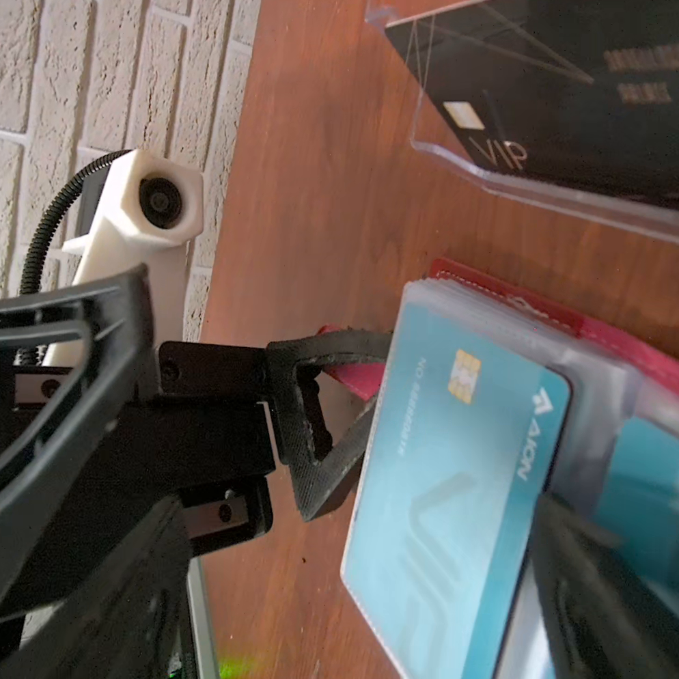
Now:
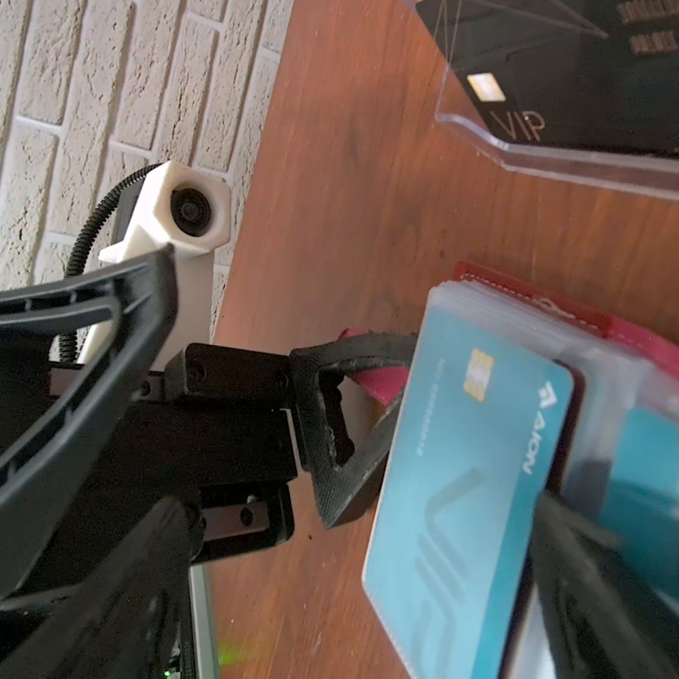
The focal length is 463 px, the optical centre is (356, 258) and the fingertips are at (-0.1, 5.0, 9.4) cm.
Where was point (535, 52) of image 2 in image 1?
[515, 89]
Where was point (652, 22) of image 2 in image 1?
[643, 73]
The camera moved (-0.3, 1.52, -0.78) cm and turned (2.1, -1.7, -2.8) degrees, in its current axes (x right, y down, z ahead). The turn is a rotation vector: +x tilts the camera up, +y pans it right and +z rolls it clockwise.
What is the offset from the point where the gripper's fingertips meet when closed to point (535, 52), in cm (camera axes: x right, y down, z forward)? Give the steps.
Match in image 1: (515, 89)
Lens distortion: small
Corrected for the turn = (515, 89) rotated by (-2.1, 1.7, 2.8) degrees = (536, 115)
Disparity in y = 115 − 52 = 63 px
Pixels from centre = 115 − 258 = -143 px
Depth = (focal length × move down − pixels from centre × move ahead) / disparity = (463 × 1.52 − (-143) × (-0.78)) / 63 = (703.76 − 111.54) / 63 = 592.22 / 63 = 9.4 cm
Right of the camera ≈ 3.6 cm
Down from the camera ≈ -3.9 cm
From the fingertips = (right, down, depth) − fingertips = (3.6, -3.9, 9.4) − (-0.1, 5.0, 9.4) = (3.7, -8.9, 0.0) cm
Is that point where the fingertips would close? no
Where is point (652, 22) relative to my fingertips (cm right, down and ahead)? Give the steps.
Match in image 1: (643, 73)
Lens distortion: small
Corrected for the turn = (643, 73) rotated by (-2.1, 1.7, 2.8) degrees = (667, 104)
Disparity in y = 104 − 22 = 82 px
Pixels from centre = 104 − 258 = -154 px
Depth = (focal length × move down − pixels from centre × move ahead) / disparity = (463 × 1.52 − (-154) × (-0.78)) / 82 = (703.76 − 120.12) / 82 = 583.64 / 82 = 7.1 cm
Right of the camera ≈ 4.6 cm
Down from the camera ≈ -3.4 cm
From the fingertips = (right, down, depth) − fingertips = (4.6, -3.4, 7.1) − (-0.1, 5.0, 9.4) = (4.7, -8.4, -2.3) cm
Is that point where the fingertips would close? no
